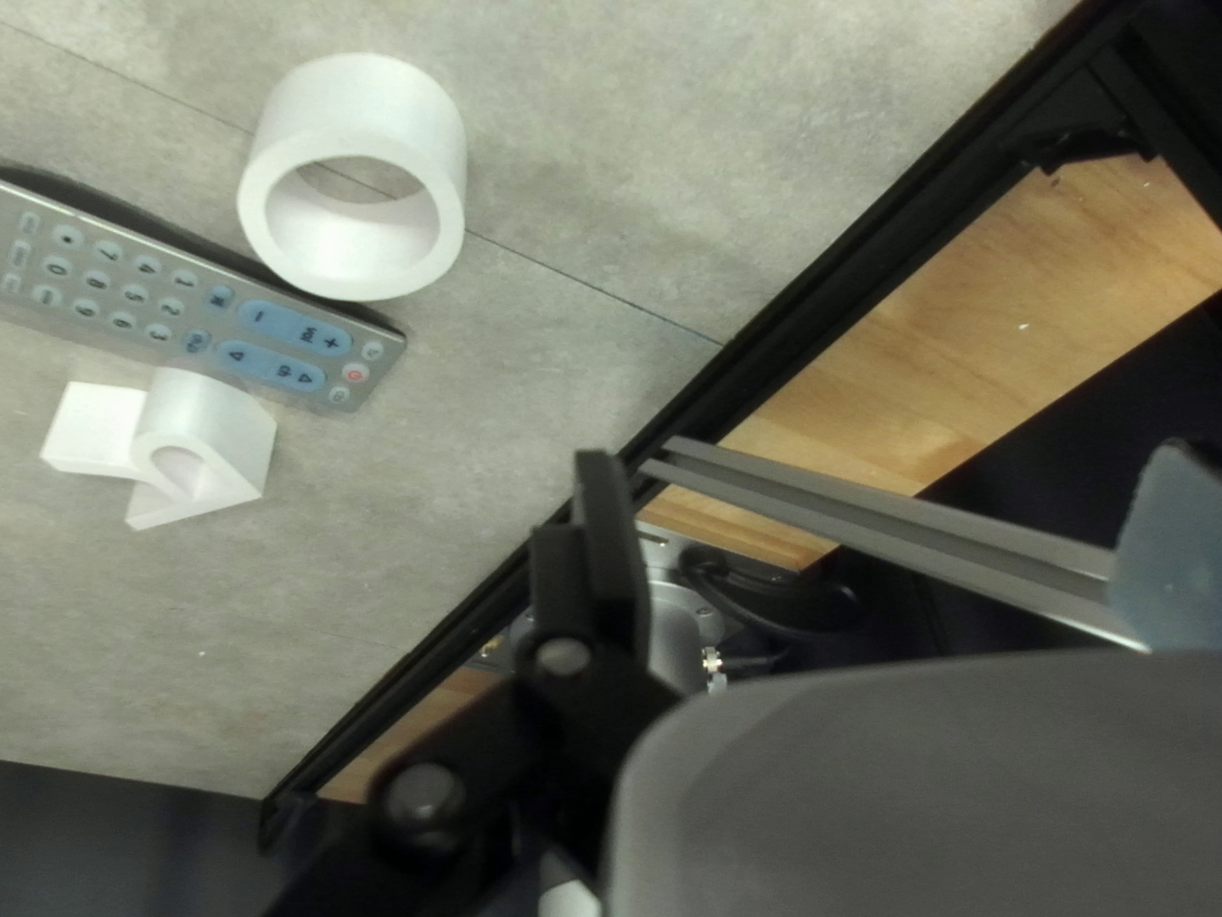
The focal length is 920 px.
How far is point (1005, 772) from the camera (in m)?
0.076
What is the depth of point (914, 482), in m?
0.448
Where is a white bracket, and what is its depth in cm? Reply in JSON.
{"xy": [177, 434], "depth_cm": 34.4}
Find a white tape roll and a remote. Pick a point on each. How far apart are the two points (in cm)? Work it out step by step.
White tape roll: pixel (353, 106), depth ~ 25.3 cm
Remote: pixel (103, 278), depth ~ 30.3 cm
Difference across the image ~ 10.0 cm
Depth difference = 30.3 - 25.3 = 5.0 cm
Total distance = sqrt(difference across the image**2 + depth difference**2) = sqrt(10.0**2 + 5.0**2) = 11.2 cm
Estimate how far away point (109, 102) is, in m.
0.282
